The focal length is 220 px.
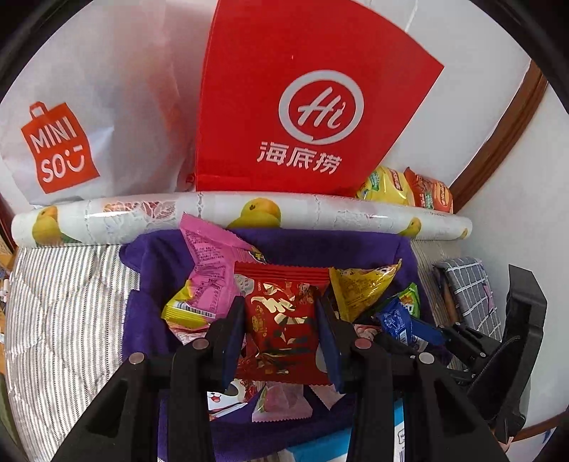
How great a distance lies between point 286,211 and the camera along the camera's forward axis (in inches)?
8.58

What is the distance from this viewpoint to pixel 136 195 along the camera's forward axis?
17.4 cm

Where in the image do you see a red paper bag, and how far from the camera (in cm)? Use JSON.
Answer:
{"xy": [295, 107], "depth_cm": 16.9}

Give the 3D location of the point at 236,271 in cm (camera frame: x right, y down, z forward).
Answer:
(-2.5, 1.4, 12.0)

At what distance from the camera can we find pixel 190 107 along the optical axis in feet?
0.67

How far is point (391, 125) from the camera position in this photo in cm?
19.4

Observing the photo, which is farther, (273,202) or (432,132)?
(432,132)

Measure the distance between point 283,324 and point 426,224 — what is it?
1.087 ft

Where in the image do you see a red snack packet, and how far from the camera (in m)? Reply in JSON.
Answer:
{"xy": [283, 320], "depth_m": 0.100}

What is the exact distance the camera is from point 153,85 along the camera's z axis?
12.8 cm

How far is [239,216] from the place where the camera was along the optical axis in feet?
0.67

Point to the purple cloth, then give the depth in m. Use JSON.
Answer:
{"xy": [149, 263], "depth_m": 0.168}

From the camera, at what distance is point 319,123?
186 millimetres

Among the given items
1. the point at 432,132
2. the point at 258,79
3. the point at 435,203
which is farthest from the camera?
the point at 435,203

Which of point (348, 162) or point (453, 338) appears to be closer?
point (453, 338)

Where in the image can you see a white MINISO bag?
(71, 124)

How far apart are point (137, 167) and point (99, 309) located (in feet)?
0.49

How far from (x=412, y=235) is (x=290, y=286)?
0.939 feet

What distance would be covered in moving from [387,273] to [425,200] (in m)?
0.31

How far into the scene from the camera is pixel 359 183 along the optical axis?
0.909ft

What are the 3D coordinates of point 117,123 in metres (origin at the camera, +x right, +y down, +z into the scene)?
(-0.131, -0.098, 0.116)

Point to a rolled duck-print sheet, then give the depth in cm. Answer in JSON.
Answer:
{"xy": [249, 217], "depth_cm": 20.6}
